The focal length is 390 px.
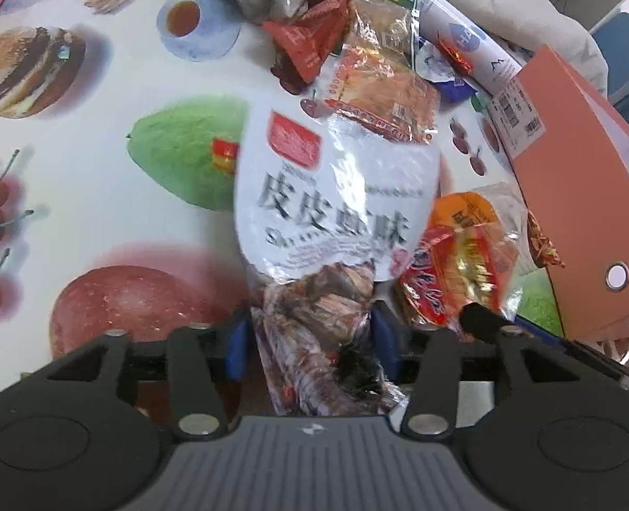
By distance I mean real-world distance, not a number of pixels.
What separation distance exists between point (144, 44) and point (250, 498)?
0.275 meters

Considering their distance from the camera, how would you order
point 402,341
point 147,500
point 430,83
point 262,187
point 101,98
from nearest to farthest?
point 147,500
point 402,341
point 262,187
point 101,98
point 430,83

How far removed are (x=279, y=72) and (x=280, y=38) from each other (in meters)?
0.028

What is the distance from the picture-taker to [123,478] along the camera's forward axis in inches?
1.81

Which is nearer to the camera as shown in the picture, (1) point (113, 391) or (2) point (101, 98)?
(1) point (113, 391)

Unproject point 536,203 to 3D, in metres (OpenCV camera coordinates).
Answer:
(0.228, -0.048, 0.349)

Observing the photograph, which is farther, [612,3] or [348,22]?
[612,3]

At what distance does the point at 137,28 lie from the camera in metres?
0.226

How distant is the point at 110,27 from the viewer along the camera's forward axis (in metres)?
0.214

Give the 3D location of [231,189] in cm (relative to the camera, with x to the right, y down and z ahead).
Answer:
(-4.6, -3.6, 20.9)

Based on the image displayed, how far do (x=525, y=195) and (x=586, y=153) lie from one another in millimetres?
85

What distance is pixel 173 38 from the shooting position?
238mm

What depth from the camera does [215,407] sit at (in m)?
0.068

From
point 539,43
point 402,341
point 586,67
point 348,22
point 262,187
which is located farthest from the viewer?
point 586,67

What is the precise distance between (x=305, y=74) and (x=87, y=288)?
0.712 feet

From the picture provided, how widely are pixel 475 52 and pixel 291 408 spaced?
0.455 meters

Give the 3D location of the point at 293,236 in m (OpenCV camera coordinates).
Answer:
(-0.009, -0.008, 0.157)

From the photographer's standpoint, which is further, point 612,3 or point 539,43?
point 612,3

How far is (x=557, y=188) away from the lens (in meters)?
0.325

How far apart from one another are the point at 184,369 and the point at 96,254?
107mm

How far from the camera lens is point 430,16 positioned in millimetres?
390

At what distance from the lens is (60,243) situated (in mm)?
151

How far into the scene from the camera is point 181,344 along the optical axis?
0.092m
